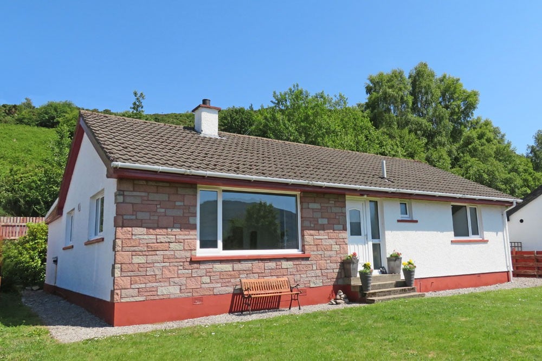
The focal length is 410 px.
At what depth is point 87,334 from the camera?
7121 mm

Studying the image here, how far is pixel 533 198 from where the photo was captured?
74.5 ft

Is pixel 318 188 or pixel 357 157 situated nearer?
pixel 318 188

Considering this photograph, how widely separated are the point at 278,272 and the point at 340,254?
1.96 meters

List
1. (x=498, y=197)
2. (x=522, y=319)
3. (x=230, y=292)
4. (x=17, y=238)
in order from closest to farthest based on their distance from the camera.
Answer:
(x=522, y=319) < (x=230, y=292) < (x=498, y=197) < (x=17, y=238)

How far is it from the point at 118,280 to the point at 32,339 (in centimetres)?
161

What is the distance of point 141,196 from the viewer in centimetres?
823

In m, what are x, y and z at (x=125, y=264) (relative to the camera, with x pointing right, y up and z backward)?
(-2.78, -1.61, -7.82)

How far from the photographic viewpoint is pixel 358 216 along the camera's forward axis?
11617 mm

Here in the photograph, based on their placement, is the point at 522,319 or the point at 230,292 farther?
the point at 230,292

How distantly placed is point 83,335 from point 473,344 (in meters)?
6.21

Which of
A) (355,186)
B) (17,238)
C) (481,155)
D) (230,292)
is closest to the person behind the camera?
(230,292)

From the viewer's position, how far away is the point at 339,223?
35.6ft

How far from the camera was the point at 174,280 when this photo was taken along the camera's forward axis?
8.27 m

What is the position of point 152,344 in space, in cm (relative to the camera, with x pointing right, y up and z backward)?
(-178, -245, -610)

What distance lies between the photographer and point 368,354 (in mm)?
5344

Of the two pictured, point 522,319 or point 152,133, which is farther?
point 152,133

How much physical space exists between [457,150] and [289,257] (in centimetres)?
3757

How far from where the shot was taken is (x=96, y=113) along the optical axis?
39.2ft

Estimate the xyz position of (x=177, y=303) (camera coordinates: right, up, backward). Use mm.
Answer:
(-1884, -2491, -8234)

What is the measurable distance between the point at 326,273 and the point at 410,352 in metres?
4.98

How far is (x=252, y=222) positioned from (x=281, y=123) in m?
27.3

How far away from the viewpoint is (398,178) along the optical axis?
13633 millimetres
